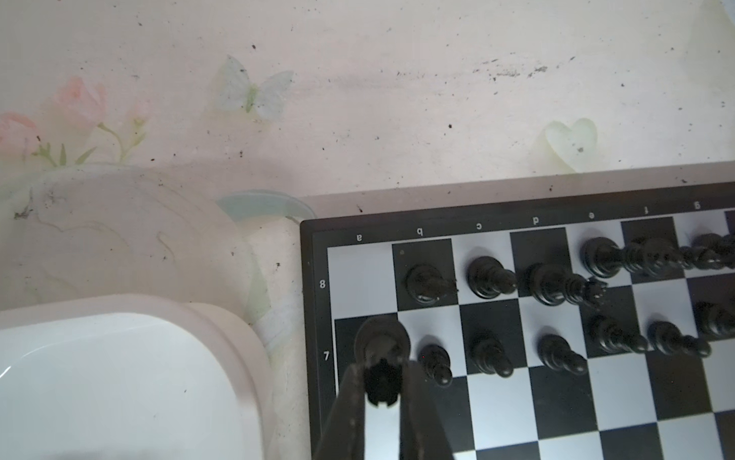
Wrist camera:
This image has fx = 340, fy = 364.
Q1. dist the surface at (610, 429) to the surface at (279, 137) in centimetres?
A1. 22.5 centimetres

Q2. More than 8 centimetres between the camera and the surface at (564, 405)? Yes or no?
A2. yes

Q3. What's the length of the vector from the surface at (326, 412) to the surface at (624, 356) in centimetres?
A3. 15.4 centimetres

